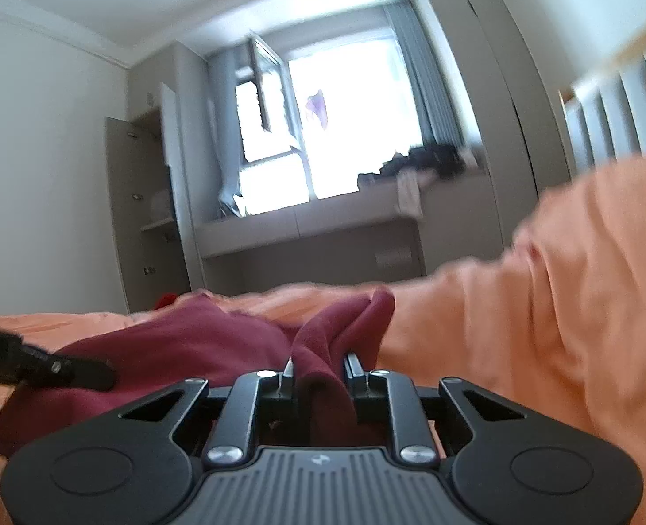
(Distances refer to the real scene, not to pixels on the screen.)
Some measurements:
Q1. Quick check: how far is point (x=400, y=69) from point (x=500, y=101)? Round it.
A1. 124 cm

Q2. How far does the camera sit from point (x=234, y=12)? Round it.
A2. 188 cm

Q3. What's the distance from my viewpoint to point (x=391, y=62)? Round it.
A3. 250 cm

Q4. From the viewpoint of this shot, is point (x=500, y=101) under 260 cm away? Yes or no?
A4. yes

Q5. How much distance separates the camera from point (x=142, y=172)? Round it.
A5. 226 cm

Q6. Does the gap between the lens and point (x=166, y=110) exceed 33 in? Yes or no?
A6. yes

